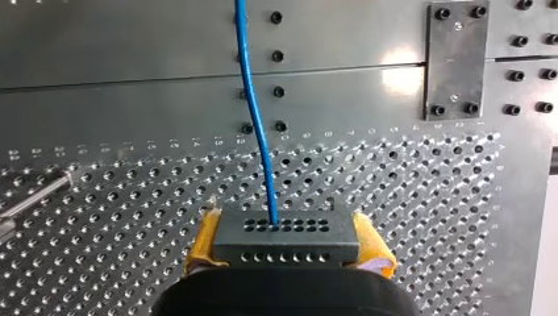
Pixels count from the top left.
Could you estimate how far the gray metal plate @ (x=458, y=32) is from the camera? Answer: about 0.338 metres
